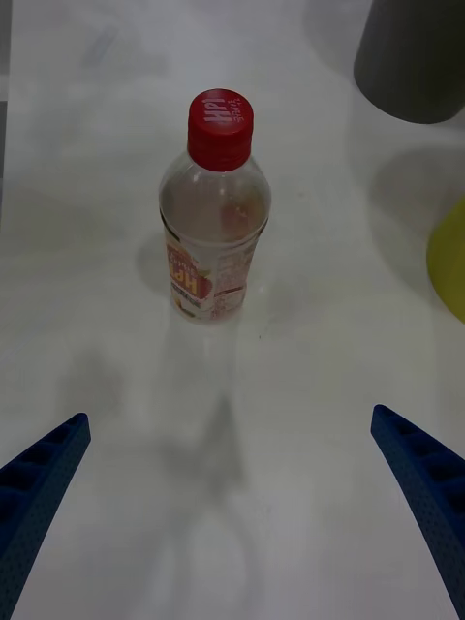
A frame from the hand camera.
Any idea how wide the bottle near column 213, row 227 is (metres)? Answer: 0.065
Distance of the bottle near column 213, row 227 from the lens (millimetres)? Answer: 211
